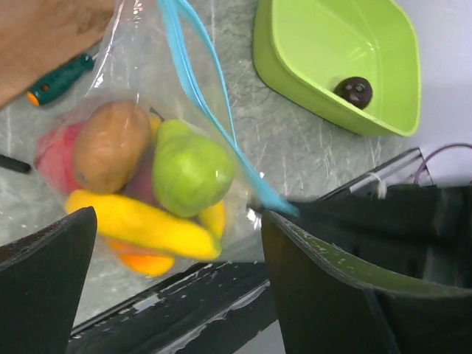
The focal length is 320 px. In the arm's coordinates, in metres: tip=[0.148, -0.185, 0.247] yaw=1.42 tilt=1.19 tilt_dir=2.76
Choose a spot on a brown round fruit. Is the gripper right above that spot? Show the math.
Brown round fruit: pixel (113, 140)
Spot straight below the gripper: (110, 232)
Offset right in the picture ≈ -0.008 m
Offset up in the picture ≈ 0.069 m
Picture right, in the arm's axes = (cos(yaw), sin(yaw)) = (cos(1.42), sin(1.42)) = (0.150, 0.989)
Picture up, in the arm's axes = (-sin(yaw), cos(yaw)) = (-0.989, 0.150)
Move = offset right × picture right + offset up × picture up = -0.008 × (0.150, 0.989) + 0.069 × (-0.989, 0.150) = (-0.069, 0.002) m
New position = tip + move = (0.148, -0.185) + (-0.069, 0.002) = (0.079, -0.183) m
Length of the move = √((-0.069)² + 0.002²) = 0.069 m
Lined up (within 0.02 m)? 0.069 ≥ 0.02, so no
